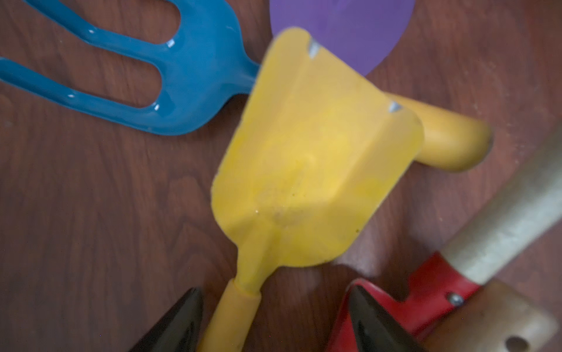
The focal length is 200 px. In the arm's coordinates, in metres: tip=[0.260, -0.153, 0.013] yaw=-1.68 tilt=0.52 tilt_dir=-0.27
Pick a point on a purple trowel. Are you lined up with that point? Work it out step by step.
Purple trowel: pixel (358, 28)
Spot straight below the gripper: (276, 290)
Offset right in the picture ≈ 0.039 m
Offset up in the picture ≈ 0.119 m
Picture right, in the arm's axes = (cos(yaw), sin(yaw)) = (cos(-1.68), sin(-1.68)) = (-0.109, -0.994)
Picture up, in the arm's axes = (-sin(yaw), cos(yaw)) = (0.994, -0.109)
Move = offset right × picture right + offset up × picture up = 0.039 × (-0.109, -0.994) + 0.119 × (0.994, -0.109) = (0.114, -0.052) m
Target = tip + move = (0.260, -0.153) + (0.114, -0.052) = (0.374, -0.205) m
Length of the move = √(0.114² + (-0.052)²) = 0.125 m
Lined up (within 0.02 m)? 0.125 ≥ 0.02, so no
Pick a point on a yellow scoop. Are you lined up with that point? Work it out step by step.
Yellow scoop: pixel (326, 143)
Spot straight below the gripper: (276, 290)
Offset right in the picture ≈ 0.017 m
Offset up in the picture ≈ 0.062 m
Picture right, in the arm's axes = (cos(yaw), sin(yaw)) = (cos(-1.68), sin(-1.68)) = (-0.109, -0.994)
Picture up, in the arm's axes = (-sin(yaw), cos(yaw)) = (0.994, -0.109)
Move = offset right × picture right + offset up × picture up = 0.017 × (-0.109, -0.994) + 0.062 × (0.994, -0.109) = (0.060, -0.024) m
Target = tip + move = (0.260, -0.153) + (0.060, -0.024) = (0.320, -0.177) m
Length of the move = √(0.060² + (-0.024)²) = 0.065 m
Lined up (within 0.02 m)? 0.065 ≥ 0.02, so no
